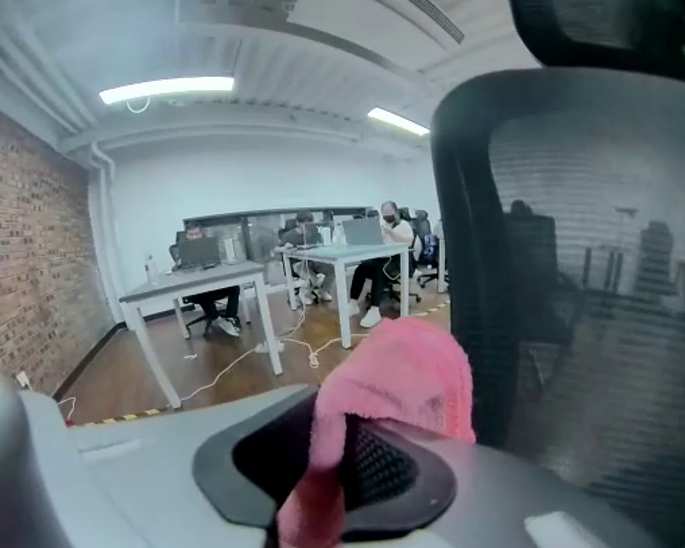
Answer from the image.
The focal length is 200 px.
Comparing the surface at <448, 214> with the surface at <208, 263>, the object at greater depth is the surface at <208, 263>.
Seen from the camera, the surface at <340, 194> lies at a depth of 3.8 m.
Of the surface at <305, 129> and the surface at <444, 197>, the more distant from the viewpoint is the surface at <305, 129>.
